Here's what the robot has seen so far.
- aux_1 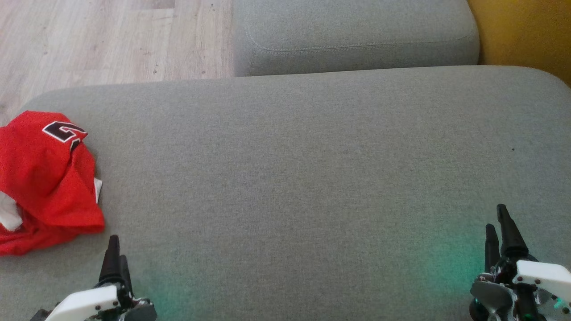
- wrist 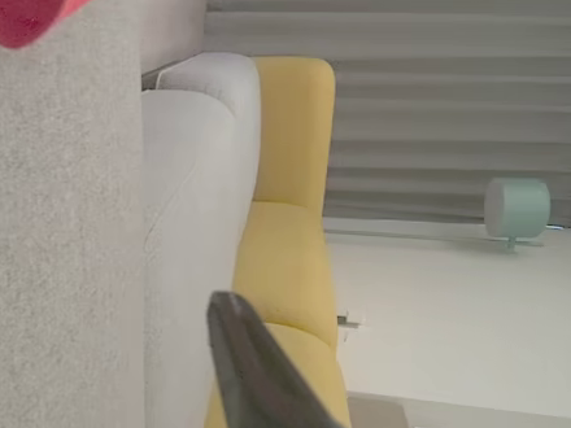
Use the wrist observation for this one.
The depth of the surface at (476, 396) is 2.24m.
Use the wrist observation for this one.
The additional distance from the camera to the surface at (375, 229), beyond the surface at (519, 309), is 0.89m.
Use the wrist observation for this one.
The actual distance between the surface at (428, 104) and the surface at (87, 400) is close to 3.80m.
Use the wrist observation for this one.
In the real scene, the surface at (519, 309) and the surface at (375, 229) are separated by 1.04m, point to point.
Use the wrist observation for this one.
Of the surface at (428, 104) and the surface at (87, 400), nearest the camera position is the surface at (87, 400).
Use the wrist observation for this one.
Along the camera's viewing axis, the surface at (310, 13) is 3.71m out.
